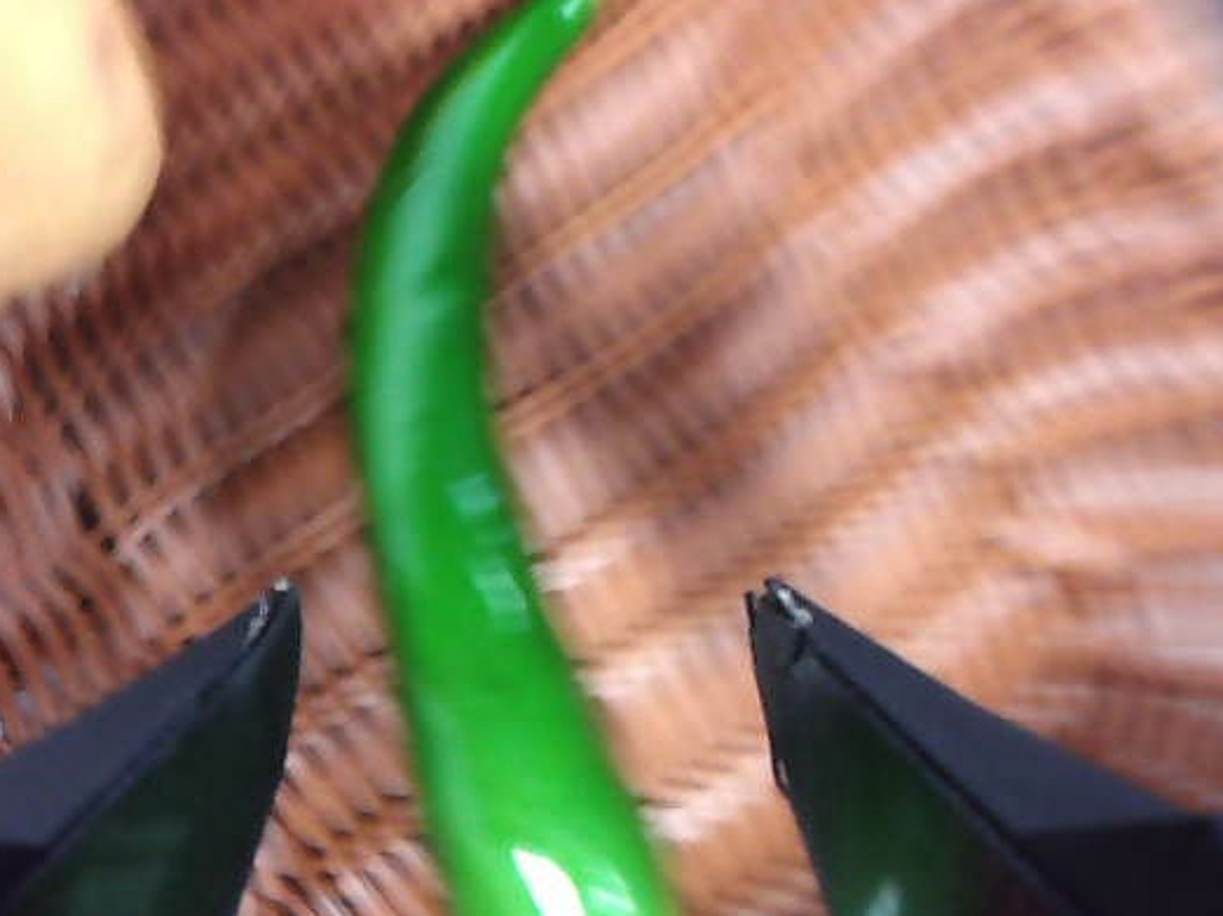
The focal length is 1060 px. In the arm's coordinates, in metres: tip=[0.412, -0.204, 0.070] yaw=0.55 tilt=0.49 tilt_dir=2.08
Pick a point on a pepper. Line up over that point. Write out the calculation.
Pepper: pixel (537, 825)
Going straight down, the gripper lands at: (527, 610)
Offset right in the picture ~ 0.001 m
Offset up in the picture ~ -0.029 m
Picture right, in the arm's axes = (cos(yaw), sin(yaw)) = (cos(0.55), sin(0.55)) = (0.853, 0.523)
Picture up, in the arm's axes = (-sin(yaw), cos(yaw)) = (-0.523, 0.853)
Move = offset right * picture right + offset up * picture up = 0.001 * (0.853, 0.523) + (-0.029) * (-0.523, 0.853) = (0.016, -0.024) m
Target = tip + move = (0.412, -0.204) + (0.016, -0.024) = (0.428, -0.228) m
Distance to move = sqrt(0.016**2 + (-0.024)**2) = 0.029 m
Lined up already (within 0.02 m)? 0.029 >= 0.02, so no
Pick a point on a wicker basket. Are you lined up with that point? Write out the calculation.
Wicker basket: pixel (879, 310)
Going straight down, the gripper lands at: (527, 610)
Offset right in the picture ~ 0.062 m
Offset up in the picture ~ 0.049 m
Picture right, in the arm's axes = (cos(yaw), sin(yaw)) = (cos(0.55), sin(0.55)) = (0.853, 0.523)
Picture up, in the arm's axes = (-sin(yaw), cos(yaw)) = (-0.523, 0.853)
Move = offset right * picture right + offset up * picture up = 0.062 * (0.853, 0.523) + 0.049 * (-0.523, 0.853) = (0.027, 0.074) m
Target = tip + move = (0.412, -0.204) + (0.027, 0.074) = (0.439, -0.130) m
Distance to move = sqrt(0.027**2 + 0.074**2) = 0.079 m
Lined up (within 0.02 m)? 0.079 >= 0.02, so no
